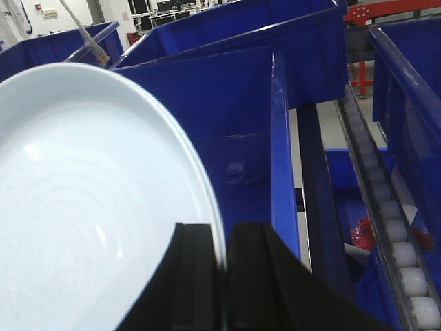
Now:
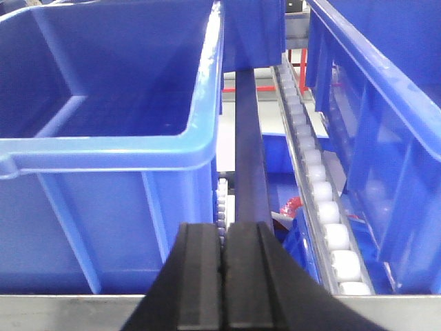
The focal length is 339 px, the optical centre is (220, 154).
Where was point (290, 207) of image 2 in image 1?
[362, 229]
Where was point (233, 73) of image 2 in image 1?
[294, 109]
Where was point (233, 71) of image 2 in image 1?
[294, 107]
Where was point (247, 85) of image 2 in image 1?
[310, 123]
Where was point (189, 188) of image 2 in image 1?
hidden
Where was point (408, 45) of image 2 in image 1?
out of view
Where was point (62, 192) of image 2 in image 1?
hidden
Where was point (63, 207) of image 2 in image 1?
hidden
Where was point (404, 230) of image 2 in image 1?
out of view
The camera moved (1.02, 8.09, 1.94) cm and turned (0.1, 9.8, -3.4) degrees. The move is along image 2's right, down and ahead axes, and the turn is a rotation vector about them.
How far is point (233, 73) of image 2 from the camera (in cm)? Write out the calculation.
Match in image 1: (294, 109)
Lens distortion: small
With the camera's turn undone = (294, 109) rotated by (-0.1, -9.8, 3.4) degrees = (237, 113)
Parallax in y = 113 − 73 = 40 px
Pixels from centre = 113 − 154 = -41 px
Depth = (focal length × move down − pixels from centre × move ahead) / parallax = (339 × 8.09 − (-41) × 1.94) / 40 = (2742.51 − (-79.54)) / 40 = 2822.05 / 40 = 70.6 cm
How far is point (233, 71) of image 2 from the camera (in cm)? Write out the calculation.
Match in image 1: (294, 107)
Lens distortion: small
With the camera's turn undone = (294, 107) rotated by (-0.1, -9.8, 3.4) degrees = (237, 111)
Parallax in y = 111 − 71 = 40 px
Pixels from centre = 111 − 154 = -43 px
Depth = (focal length × move down − pixels from centre × move ahead) / parallax = (339 × 8.09 − (-43) × 1.94) / 40 = (2742.51 − (-83.42)) / 40 = 2825.93 / 40 = 70.6 cm
